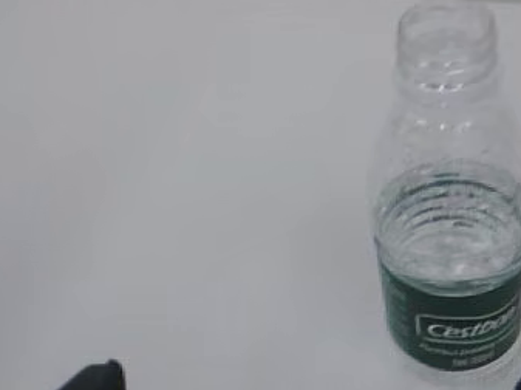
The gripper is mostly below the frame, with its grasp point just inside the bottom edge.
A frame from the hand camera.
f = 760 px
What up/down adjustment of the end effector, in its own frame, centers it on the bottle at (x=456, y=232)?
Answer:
Down by 3.7 centimeters
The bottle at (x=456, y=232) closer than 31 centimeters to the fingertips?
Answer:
Yes
